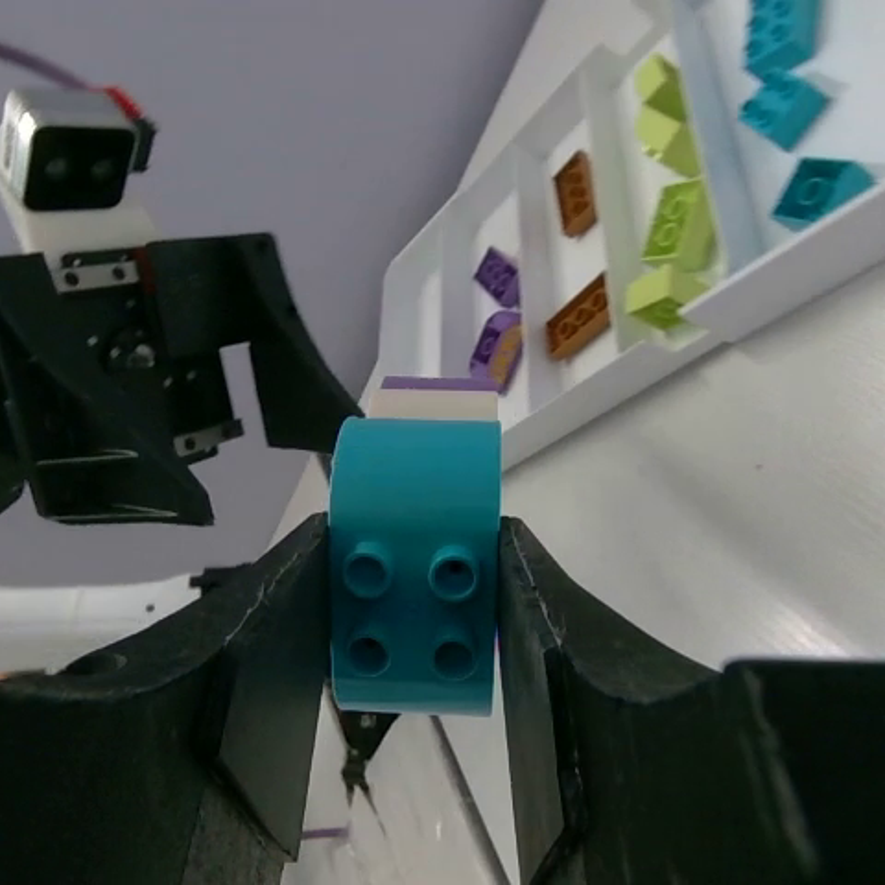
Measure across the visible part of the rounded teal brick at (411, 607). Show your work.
Real size ≈ 5.6 cm
Edges: (410, 709), (415, 420)
Apparent size = √((415 - 410)² + (709 - 420)²) = 289 px
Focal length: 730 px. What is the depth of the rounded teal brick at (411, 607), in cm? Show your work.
Distance = focal length × real size / apparent size = 730 × 5.6 / 289 = 14.1 cm
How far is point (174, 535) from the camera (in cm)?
87.5
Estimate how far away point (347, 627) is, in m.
0.136
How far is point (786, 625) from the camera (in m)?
0.317
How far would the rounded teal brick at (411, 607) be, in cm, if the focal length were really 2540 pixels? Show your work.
Distance = focal length × real size / apparent size = 2540 × 5.6 / 289 = 49.2 cm
